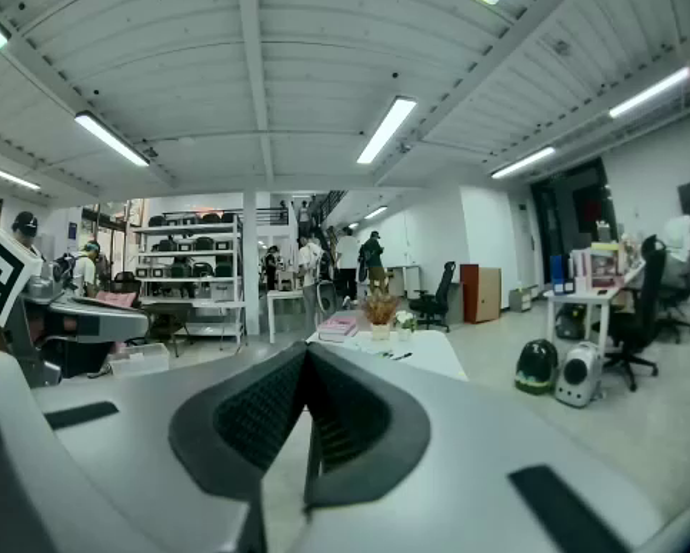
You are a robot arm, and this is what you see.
Question: Camera distance of the spot at (180, 270)?
Answer: roughly 284 cm

Question: Find any table. Give the pixel, then the depth in cm.
Answer: (426, 363), 82 cm

Question: The spot at (405, 225) or the spot at (376, 369), farther from camera?
Answer: the spot at (405, 225)

